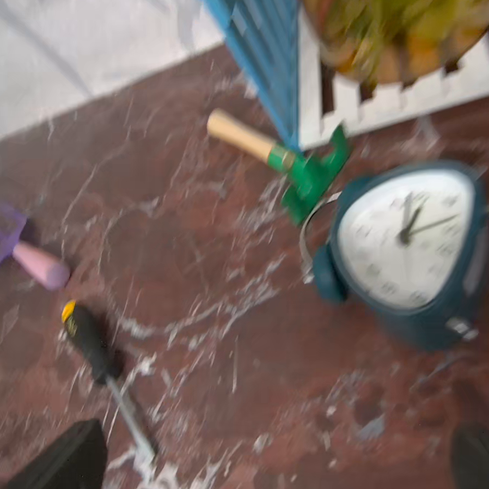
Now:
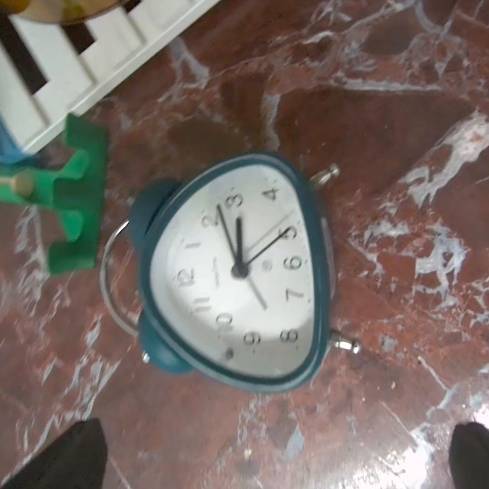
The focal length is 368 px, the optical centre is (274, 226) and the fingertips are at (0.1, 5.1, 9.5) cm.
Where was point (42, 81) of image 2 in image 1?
[331, 110]
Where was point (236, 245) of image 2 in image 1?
[408, 225]
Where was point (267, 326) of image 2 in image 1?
[405, 284]
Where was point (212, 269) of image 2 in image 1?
[383, 234]
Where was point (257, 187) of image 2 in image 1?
[444, 191]
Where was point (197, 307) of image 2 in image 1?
[361, 253]
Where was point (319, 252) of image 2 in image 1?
[467, 252]
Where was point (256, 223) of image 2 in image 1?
[430, 215]
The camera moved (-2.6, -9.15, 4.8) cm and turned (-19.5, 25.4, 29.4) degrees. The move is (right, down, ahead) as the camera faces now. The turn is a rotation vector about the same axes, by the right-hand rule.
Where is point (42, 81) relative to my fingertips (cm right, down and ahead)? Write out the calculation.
Same point in image 1: (331, 110)
Lens distortion: small
Without the rotation = (331, 110) rotated by (19.5, -25.4, -29.4) degrees = (40, -33)
Disparity in y = -33 - 81 = -114 px
Pixels from centre = -33 - 226 = -259 px
Depth = (focal length * move down - pixels from centre * move ahead) / disparity = (368 * (-9.15) - (-259) * 4.8) / (-114) = (-3367.2 - (-1243.2)) / (-114) = -2124 / (-114) = 18.6 cm
Right of the camera ~ -11.7 cm
Down from the camera ~ -6.9 cm
Offset = (right, down, depth) - fingertips = (-11.7, -6.9, 18.6) - (0.1, 5.1, 9.5) = (-11.8, -12.0, 9.1) cm
Would closing now pinch that exact spot? no
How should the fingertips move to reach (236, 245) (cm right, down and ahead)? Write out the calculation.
Same point in image 1: (408, 225)
Lens distortion: small
Without the rotation = (408, 225) rotated by (19.5, -25.4, -29.4) degrees = (197, 74)
Disparity in y = 74 - 245 = -171 px
Pixels from centre = 74 - 226 = -152 px
Depth = (focal length * move down - pixels from centre * move ahead) / disparity = (368 * (-9.15) - (-152) * 4.8) / (-171) = (-3367.2 - (-729.6)) / (-171) = -2637.6 / (-171) = 15.4 cm
Right of the camera = (x - centre x) * depth / focal length = (236 - 274) * 15.4 / 368 = -1.6 cm
Down from the camera = (y - centre y) * depth / focal length = (245 - 226) * 15.4 / 368 = 0.8 cm
Offset = (right, down, depth) - fingertips = (-1.6, 0.8, 15.4) - (0.1, 5.1, 9.5) = (-1.7, -4.3, 5.9) cm
Would closing now pinch that exact spot? no
